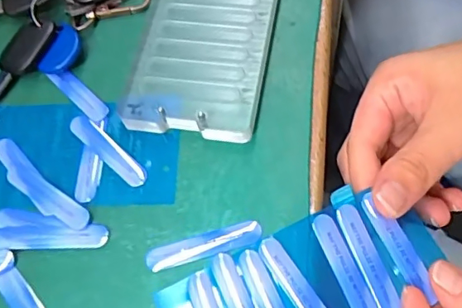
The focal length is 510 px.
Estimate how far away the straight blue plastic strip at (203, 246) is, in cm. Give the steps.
Edge pixels: (146, 264), (261, 228)
Physical size ~ 5.3 cm
Size in the image = sqrt((261 - 146)**2 + (264 - 228)**2) = 121 px
Depth = focal length * physical size / size in the image = 510 * 5.3 / 121 = 22.3 cm
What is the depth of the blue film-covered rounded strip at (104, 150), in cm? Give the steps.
Edge pixels: (73, 118), (143, 185)
Physical size ~ 4.7 cm
Size in the image = sqrt((143 - 73)**2 + (185 - 118)**2) = 97 px
Depth = focal length * physical size / size in the image = 510 * 4.7 / 97 = 24.7 cm
